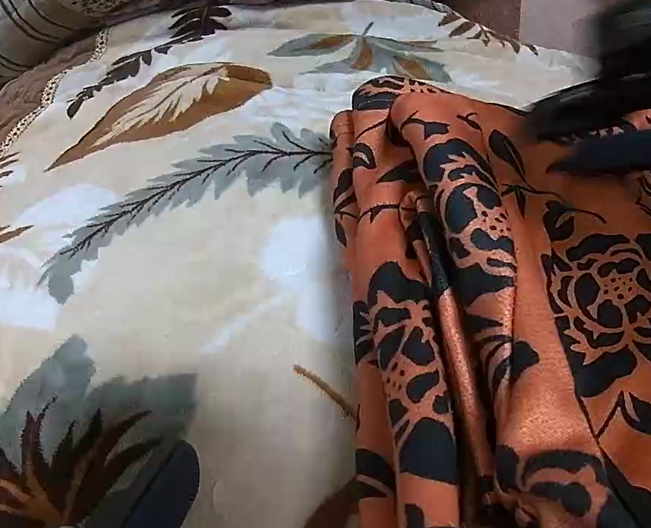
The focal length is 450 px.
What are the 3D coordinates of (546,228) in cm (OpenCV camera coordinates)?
(8.3, -1.5, 15.5)

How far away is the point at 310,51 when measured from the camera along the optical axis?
36.3 centimetres

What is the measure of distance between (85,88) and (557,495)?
0.454 meters

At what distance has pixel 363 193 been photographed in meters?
0.160

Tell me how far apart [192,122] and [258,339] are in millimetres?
184

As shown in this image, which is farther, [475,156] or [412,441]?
[475,156]

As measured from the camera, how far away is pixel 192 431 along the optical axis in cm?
13.3

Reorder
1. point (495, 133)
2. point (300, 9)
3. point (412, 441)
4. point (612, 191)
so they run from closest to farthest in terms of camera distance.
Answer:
point (412, 441)
point (612, 191)
point (495, 133)
point (300, 9)

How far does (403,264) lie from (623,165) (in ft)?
0.378

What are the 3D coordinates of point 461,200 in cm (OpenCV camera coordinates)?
(4.0, -2.0, 12.9)

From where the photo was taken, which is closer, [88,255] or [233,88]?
[88,255]

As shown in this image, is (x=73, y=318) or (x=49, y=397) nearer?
(x=49, y=397)

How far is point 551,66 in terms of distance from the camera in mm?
390

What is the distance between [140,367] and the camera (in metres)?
0.152

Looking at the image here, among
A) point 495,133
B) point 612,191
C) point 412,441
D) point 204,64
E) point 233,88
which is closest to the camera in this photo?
point 412,441

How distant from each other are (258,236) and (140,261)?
5.6 cm

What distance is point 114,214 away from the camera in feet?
0.729

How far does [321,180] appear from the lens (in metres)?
0.230

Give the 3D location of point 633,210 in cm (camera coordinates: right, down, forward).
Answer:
(12.5, -2.6, 15.1)

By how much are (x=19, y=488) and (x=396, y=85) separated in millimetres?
238

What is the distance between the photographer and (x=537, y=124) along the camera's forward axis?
163mm

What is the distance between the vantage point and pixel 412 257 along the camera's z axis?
0.432 feet

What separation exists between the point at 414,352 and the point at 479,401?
0.81 inches
